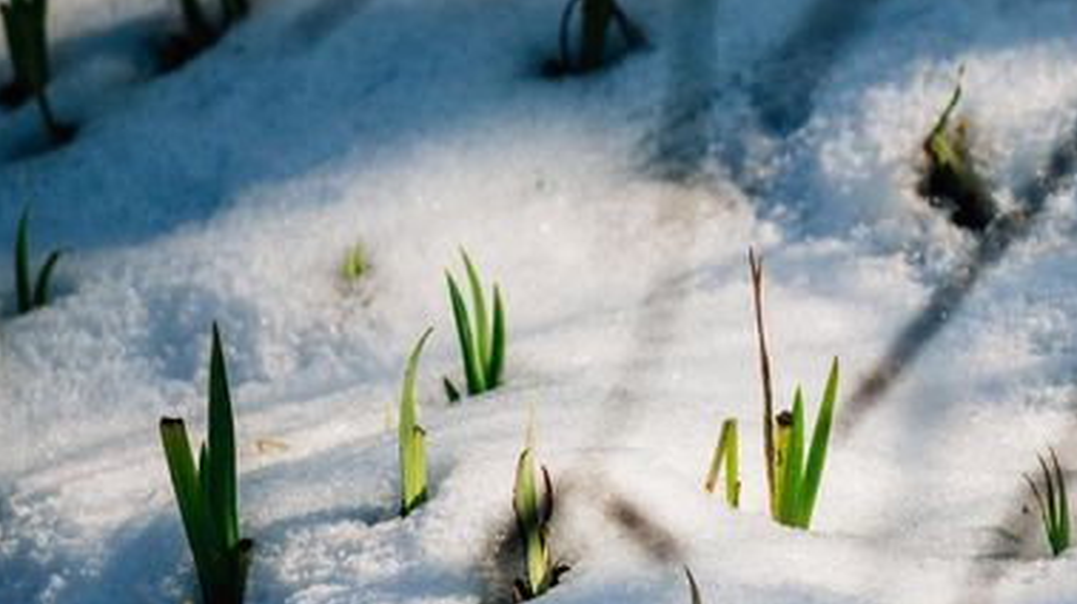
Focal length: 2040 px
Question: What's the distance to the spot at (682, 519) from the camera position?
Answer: Around 70.3cm.

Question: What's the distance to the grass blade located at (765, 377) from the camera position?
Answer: Around 68.0cm.

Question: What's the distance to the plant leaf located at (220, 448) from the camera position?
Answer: Around 67.0cm.

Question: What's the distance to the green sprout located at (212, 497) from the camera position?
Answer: Around 68.1cm.

